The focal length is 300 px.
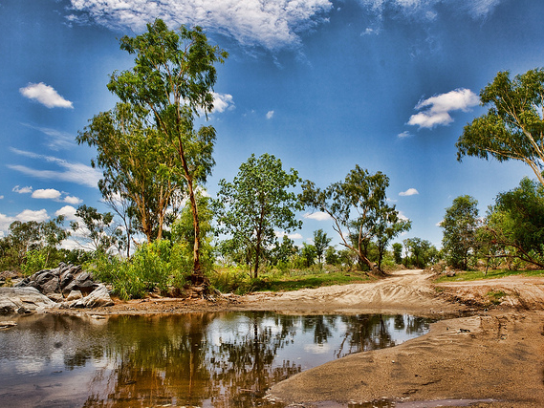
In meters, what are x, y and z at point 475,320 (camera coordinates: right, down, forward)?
(6.78, 3.89, 9.55)

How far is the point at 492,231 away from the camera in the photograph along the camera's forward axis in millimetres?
21750

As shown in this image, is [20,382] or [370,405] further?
[20,382]

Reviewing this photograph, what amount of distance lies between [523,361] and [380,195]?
32.5 meters

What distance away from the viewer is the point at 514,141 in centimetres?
2311

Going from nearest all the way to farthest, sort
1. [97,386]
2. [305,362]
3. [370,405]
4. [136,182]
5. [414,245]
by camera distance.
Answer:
1. [370,405]
2. [97,386]
3. [305,362]
4. [136,182]
5. [414,245]

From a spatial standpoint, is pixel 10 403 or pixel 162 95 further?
pixel 162 95

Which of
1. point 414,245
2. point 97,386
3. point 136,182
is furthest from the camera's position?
point 414,245

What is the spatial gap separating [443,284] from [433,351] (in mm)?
14675

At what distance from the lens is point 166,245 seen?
17.2 metres

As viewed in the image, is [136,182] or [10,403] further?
[136,182]

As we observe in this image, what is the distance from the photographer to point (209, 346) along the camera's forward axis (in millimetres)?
7150

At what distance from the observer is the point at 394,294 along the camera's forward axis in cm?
1667

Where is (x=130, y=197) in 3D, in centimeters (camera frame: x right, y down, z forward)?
(-1454, -68, 3120)

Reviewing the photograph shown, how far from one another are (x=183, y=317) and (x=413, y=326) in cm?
850

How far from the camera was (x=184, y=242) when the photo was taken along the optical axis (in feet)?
69.2

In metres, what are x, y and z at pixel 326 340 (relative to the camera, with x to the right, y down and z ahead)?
(1.43, 3.57, 7.65)

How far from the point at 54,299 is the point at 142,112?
40.2 feet

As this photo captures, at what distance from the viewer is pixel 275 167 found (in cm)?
2571

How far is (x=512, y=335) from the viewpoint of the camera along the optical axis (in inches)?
280

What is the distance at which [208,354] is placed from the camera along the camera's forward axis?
6.38m

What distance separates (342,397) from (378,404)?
18.4 inches

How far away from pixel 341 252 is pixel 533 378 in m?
56.4
